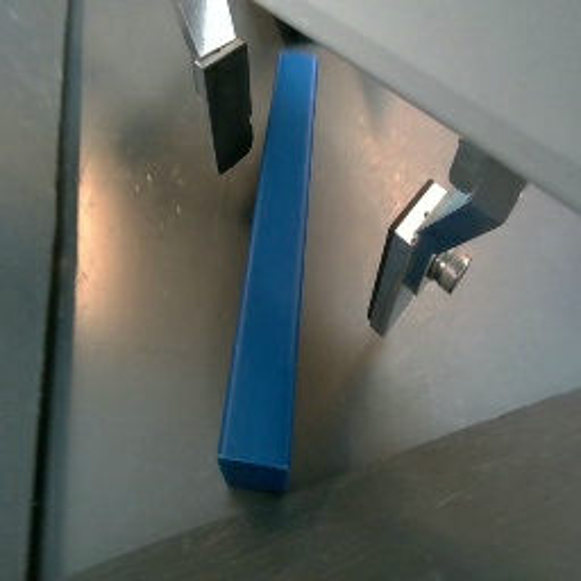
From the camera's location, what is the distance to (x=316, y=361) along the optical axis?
0.145 m

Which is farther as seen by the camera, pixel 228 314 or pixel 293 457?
pixel 228 314

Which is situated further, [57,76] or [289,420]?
[57,76]

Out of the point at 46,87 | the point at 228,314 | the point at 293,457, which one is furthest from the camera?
the point at 46,87

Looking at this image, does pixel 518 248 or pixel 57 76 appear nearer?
pixel 518 248

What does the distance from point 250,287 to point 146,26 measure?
20.1cm

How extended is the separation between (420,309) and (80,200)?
0.169 meters

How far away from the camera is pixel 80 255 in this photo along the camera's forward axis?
163 mm

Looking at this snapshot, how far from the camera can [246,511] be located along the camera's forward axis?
11.9 cm

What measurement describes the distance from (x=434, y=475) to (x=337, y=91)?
0.174 m

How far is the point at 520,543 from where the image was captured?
84 millimetres

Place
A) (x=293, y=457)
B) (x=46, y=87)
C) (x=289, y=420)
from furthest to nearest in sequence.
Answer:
(x=46, y=87)
(x=293, y=457)
(x=289, y=420)

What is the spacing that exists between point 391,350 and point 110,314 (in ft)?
0.393

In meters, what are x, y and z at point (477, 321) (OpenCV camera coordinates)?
(0.085, 0.010, 0.155)

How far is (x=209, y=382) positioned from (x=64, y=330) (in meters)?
0.065

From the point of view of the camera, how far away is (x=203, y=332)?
0.488 feet

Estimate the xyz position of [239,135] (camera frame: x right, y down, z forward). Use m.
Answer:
(-0.022, -0.058, 0.176)

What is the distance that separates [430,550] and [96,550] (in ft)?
0.338

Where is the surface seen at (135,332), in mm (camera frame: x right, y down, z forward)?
(-62, 13, 148)

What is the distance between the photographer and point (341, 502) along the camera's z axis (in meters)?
0.108

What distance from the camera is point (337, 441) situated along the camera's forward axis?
0.433ft

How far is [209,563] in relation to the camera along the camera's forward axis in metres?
0.098

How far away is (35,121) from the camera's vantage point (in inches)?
6.79
